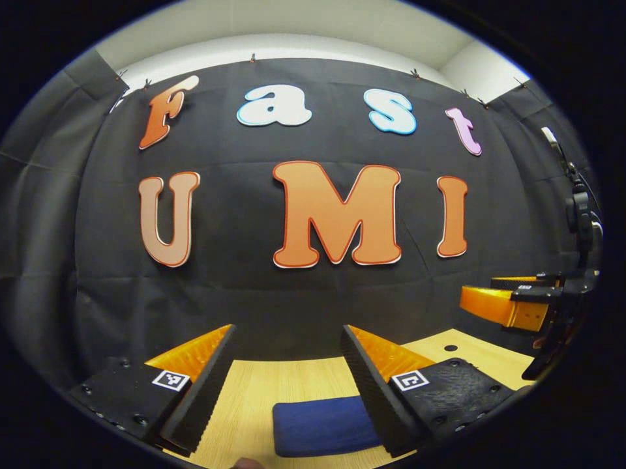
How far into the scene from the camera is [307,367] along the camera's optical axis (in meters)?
0.611

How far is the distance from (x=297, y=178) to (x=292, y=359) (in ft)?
2.252

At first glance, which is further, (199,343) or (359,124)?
(359,124)

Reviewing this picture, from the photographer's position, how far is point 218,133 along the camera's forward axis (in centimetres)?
53.9

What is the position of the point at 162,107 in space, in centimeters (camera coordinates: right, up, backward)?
(-55.8, 57.6, -50.5)

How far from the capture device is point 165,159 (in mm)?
520

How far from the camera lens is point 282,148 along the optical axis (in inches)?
22.41

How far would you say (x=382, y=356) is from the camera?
91mm

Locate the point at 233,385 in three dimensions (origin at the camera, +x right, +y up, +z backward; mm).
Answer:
(-225, -522, -442)

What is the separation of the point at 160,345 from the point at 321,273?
2.318 ft

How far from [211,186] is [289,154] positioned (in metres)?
0.253

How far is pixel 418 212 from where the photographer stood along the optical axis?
59.8 centimetres

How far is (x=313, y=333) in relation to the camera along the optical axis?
2.009 feet

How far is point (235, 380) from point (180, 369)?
63.4cm

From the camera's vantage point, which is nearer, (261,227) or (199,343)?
(199,343)

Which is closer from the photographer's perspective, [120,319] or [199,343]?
[199,343]

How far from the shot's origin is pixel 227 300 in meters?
0.568
